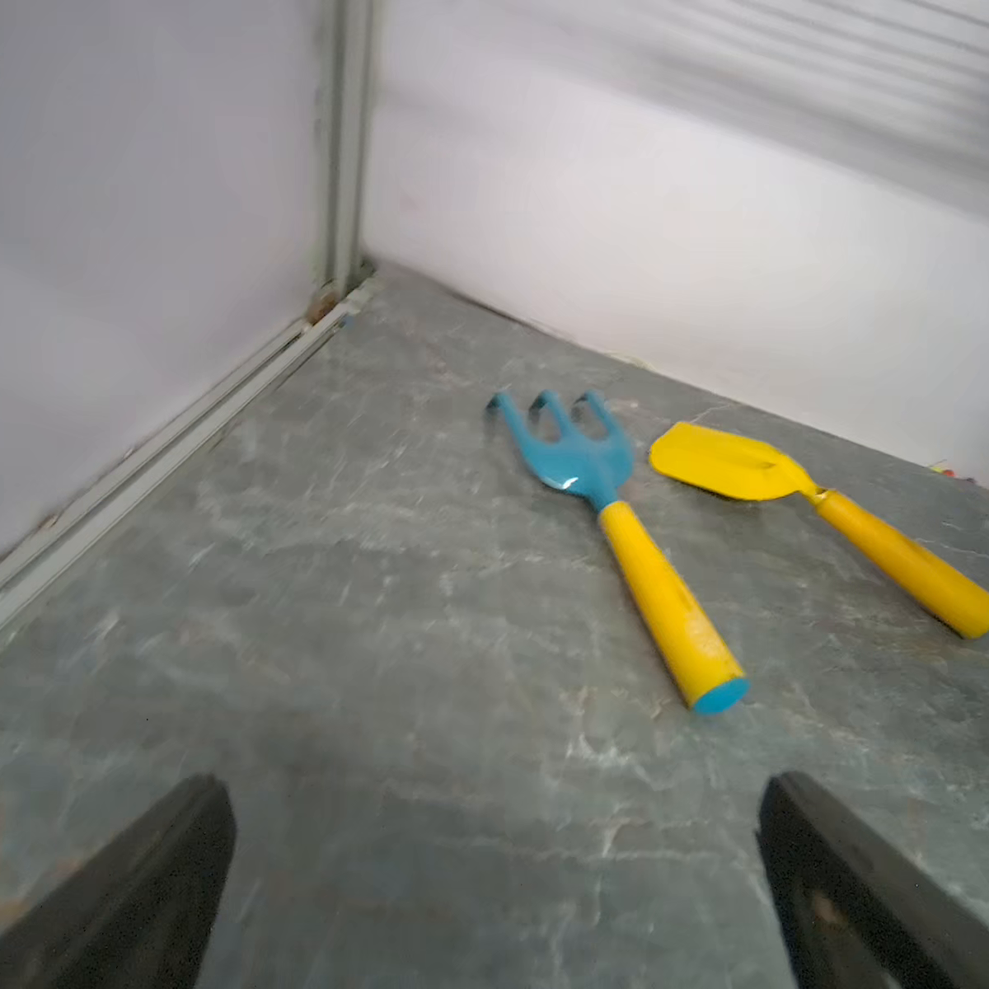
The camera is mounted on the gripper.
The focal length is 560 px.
What distance is the blue rake seen at (621,531) from the robot's fingertips?
A: 20.0 centimetres
B: 35.3 centimetres
C: 11.4 centimetres
A
I'd like the distance from the camera to the yellow shovel seen at (908,564).
A: 15.5 centimetres
B: 7.8 centimetres
C: 30.7 centimetres
D: 3.9 centimetres
C
does the tool need to go right to center on the yellow shovel seen at (908,564)
A: No
B: Yes
B
